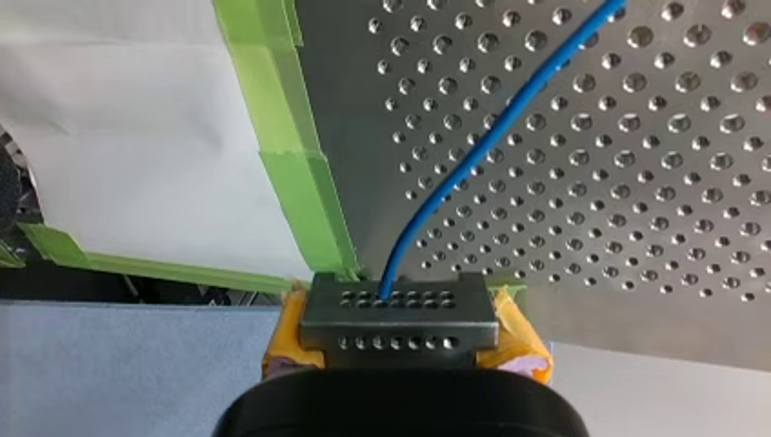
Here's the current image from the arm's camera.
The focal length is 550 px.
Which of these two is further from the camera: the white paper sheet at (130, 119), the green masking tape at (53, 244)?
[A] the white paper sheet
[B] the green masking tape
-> B
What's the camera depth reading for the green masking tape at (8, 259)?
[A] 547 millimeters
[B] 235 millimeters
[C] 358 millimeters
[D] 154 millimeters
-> A
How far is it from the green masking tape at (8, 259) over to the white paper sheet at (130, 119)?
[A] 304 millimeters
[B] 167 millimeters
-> A
